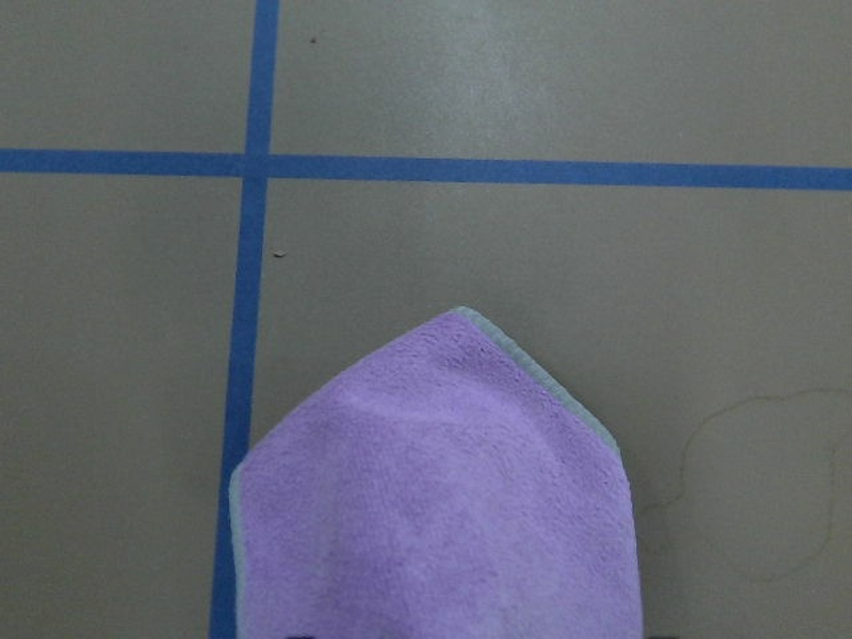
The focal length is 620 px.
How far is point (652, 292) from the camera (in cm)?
25.2
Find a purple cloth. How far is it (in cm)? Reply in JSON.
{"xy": [433, 499], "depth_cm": 17.6}
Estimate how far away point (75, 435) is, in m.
0.24
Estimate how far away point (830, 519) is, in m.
0.24
